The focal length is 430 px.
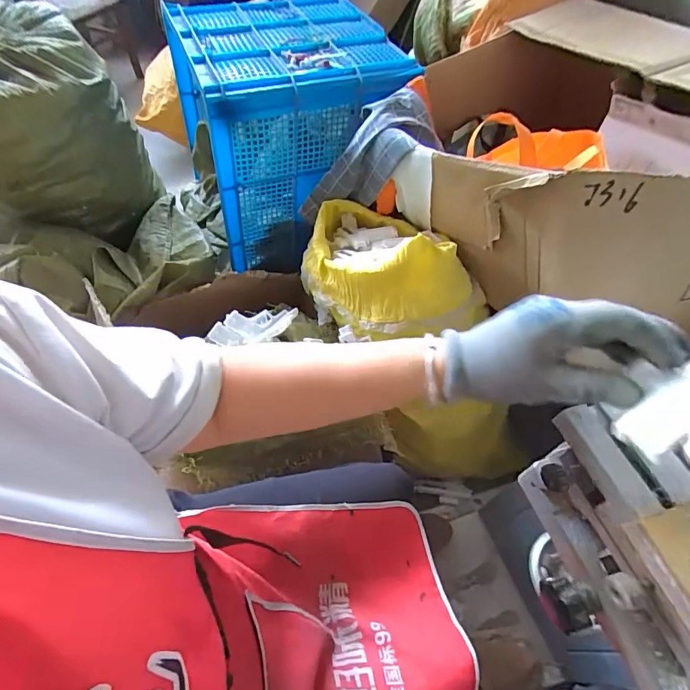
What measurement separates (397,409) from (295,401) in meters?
0.580

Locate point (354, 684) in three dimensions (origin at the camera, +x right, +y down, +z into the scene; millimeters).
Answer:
(7, 380, 487)

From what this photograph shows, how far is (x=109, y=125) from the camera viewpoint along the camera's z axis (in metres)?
1.025

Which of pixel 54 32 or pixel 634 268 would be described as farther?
pixel 54 32

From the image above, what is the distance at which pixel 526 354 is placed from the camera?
30.6cm

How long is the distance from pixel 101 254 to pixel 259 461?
76.1 cm

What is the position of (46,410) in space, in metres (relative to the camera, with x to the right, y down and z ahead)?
(-0.157, 0.034, 0.209)

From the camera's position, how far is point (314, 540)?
0.564 metres

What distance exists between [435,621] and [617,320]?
0.491 meters

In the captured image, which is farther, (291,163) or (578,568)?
(291,163)

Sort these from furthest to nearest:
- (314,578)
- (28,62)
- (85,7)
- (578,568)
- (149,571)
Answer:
(85,7) → (28,62) → (314,578) → (578,568) → (149,571)

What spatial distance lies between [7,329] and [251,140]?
839 mm

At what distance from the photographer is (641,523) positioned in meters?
0.292

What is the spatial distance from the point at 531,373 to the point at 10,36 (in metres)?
1.230

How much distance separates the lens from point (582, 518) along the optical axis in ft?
1.200

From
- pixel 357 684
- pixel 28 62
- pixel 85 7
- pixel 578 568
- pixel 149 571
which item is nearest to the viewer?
pixel 149 571

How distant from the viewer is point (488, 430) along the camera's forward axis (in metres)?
0.987

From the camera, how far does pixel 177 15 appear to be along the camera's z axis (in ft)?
3.377

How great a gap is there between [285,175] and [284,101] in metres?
0.167

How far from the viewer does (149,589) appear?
0.215 m

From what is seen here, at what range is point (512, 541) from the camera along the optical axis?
0.943 meters

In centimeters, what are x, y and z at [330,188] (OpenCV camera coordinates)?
(-3.5, -34.6, 93.6)

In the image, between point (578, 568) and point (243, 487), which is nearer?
point (578, 568)
